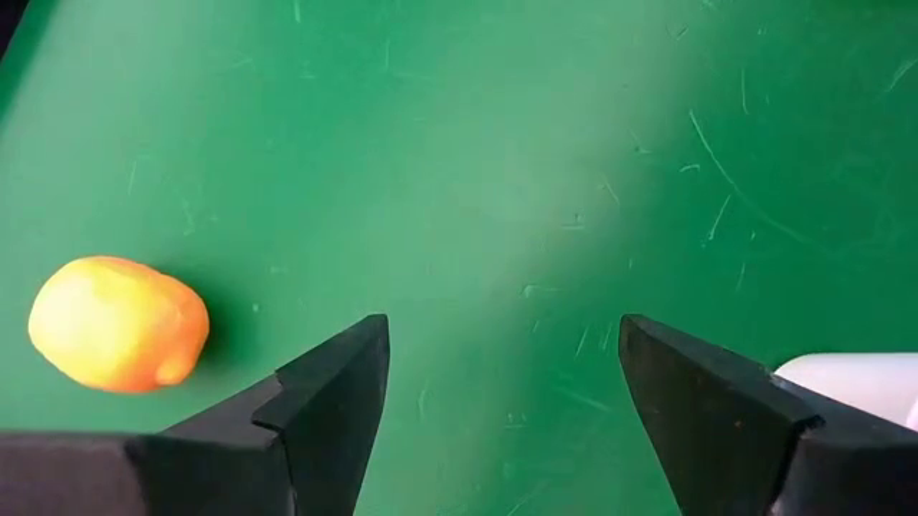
Would the orange-yellow lemon go between two walls 2.9 cm apart? Reply YES or NO. Answer: NO
What's the depth to the orange-yellow lemon, in cm? Roughly is fine. Answer: The orange-yellow lemon sits 18 cm from the camera.
